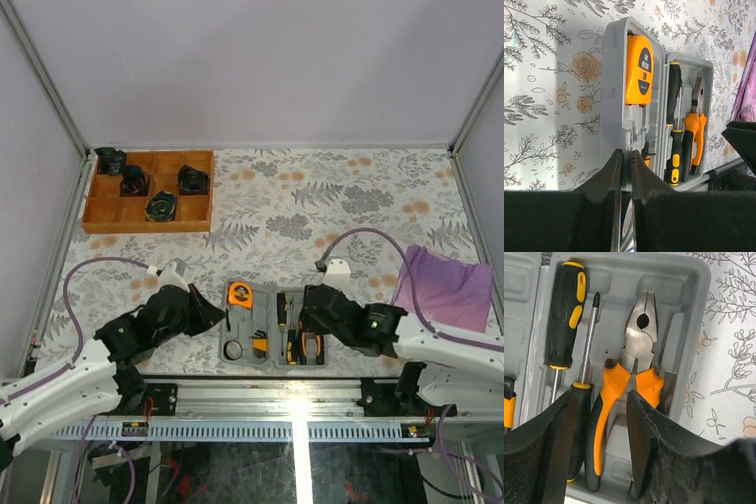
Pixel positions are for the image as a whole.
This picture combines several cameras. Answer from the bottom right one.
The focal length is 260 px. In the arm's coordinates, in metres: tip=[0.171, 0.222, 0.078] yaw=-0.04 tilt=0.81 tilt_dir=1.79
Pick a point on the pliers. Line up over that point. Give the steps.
Pliers: at (640, 331)
Where the gripper would land: (617, 384)
Offset right in the picture ≈ 0.015 m
Offset up in the picture ≈ 0.038 m
Picture right, in the arm's axes = (cos(yaw), sin(yaw)) = (cos(-0.04), sin(-0.04)) = (0.999, -0.040)
Picture up, in the arm's axes = (-sin(yaw), cos(yaw)) = (0.040, 0.999)
Move = offset right · picture right + offset up · picture up = 0.015 · (0.999, -0.040) + 0.038 · (0.040, 0.999) = (0.017, 0.037) m
Target = tip + move = (0.171, 0.222) + (0.017, 0.037) = (0.188, 0.259) m
Length of the move = √(0.017² + 0.037²) = 0.041 m
Lined up to begin with (within 0.02 m)? 0.041 ≥ 0.02, so no
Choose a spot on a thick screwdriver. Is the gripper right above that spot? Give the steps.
Thick screwdriver: at (565, 315)
Where the gripper would land: (617, 384)
Offset right in the picture ≈ -0.043 m
Offset up in the picture ≈ 0.051 m
Picture right, in the arm's axes = (cos(yaw), sin(yaw)) = (cos(-0.04), sin(-0.04)) = (0.999, -0.040)
Picture up, in the arm's axes = (-sin(yaw), cos(yaw)) = (0.040, 0.999)
Move = offset right · picture right + offset up · picture up = -0.043 · (0.999, -0.040) + 0.051 · (0.040, 0.999) = (-0.041, 0.053) m
Target = tip + move = (0.171, 0.222) + (-0.041, 0.053) = (0.130, 0.275) m
Length of the move = √((-0.041)² + 0.053²) = 0.067 m
Lined up (within 0.02 m)? 0.067 ≥ 0.02, so no
